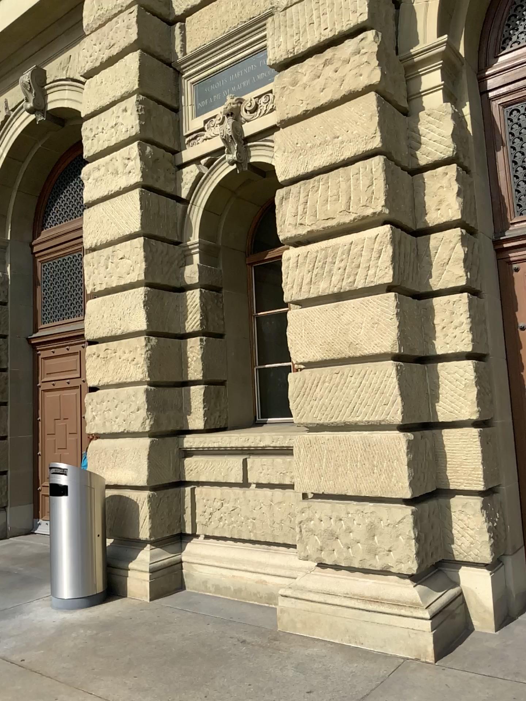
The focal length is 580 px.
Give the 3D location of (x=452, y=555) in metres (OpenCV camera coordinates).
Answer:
(1.44, 1.61, 4.41)

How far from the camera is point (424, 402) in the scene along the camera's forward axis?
440 centimetres

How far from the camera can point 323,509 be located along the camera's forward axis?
14.3ft

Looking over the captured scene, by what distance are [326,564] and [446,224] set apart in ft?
9.03

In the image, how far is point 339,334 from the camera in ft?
14.5

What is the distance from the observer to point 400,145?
14.8 feet

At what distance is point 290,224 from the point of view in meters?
4.60

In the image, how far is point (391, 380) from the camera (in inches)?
168

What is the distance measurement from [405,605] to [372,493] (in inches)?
29.9

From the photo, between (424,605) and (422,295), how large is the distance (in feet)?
7.12

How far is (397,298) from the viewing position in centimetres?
445

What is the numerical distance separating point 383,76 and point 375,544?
348 centimetres

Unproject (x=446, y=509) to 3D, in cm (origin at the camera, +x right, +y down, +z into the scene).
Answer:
(139, 126, 440)

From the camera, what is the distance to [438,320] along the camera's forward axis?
446 centimetres

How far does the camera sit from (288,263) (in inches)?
181

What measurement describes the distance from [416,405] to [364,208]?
60.0 inches

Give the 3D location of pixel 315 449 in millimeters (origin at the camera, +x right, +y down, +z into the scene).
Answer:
(406, 809, 4449)
